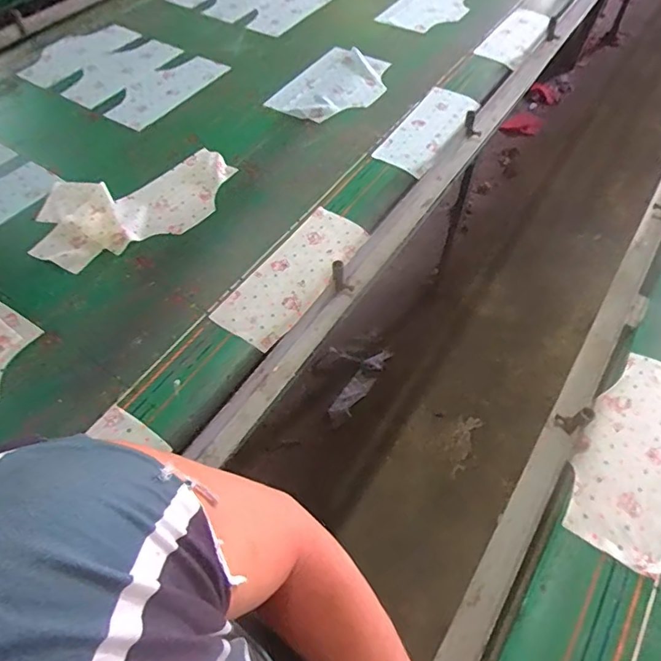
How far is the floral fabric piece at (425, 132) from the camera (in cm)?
112.6
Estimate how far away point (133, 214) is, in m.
0.97
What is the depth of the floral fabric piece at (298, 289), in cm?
86.1
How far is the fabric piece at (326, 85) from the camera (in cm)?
122.9
